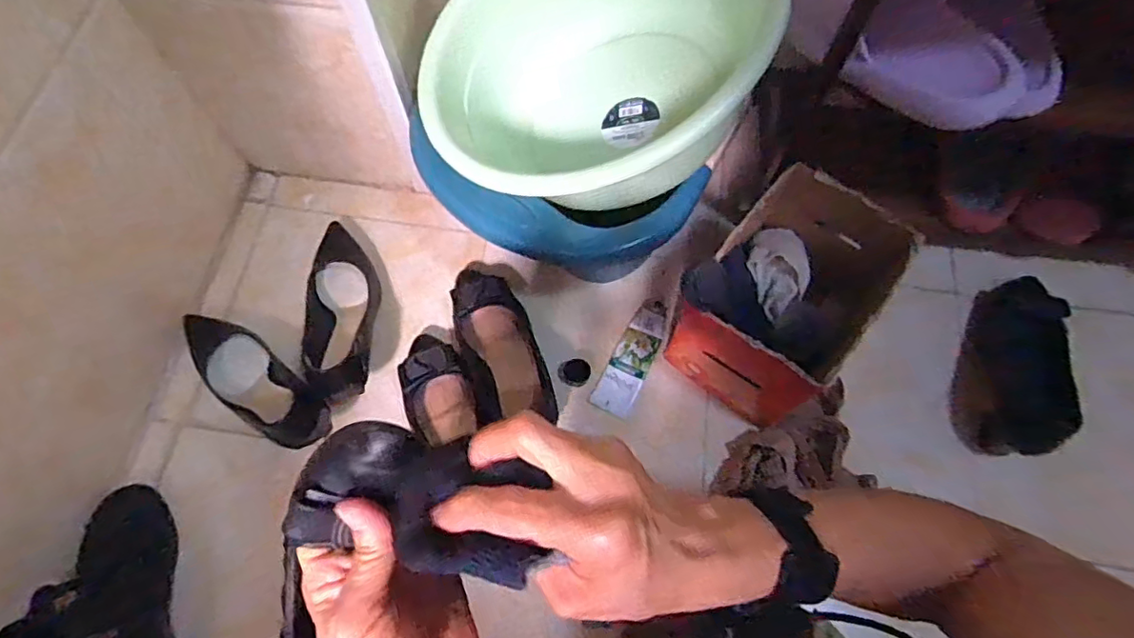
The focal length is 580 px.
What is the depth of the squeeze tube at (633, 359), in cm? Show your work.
Opposite edges: (662, 301), (604, 411)
Physical size across the line of sight: about 14.6 cm
Size in the image = sqrt((662 - 604)^2 + (411 - 301)^2) = 124 px
Distance from the camera = focal length * physical size / size in the image = 580 * 14.6 / 124 = 68.3 cm
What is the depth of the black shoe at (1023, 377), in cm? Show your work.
Opposite edges: (1021, 276), (1021, 455)
Physical size across the line of sight: about 20.6 cm
Size in the image = 455 - 276 = 179 px
Distance from the camera = focal length * physical size / size in the image = 580 * 20.6 / 179 = 66.7 cm
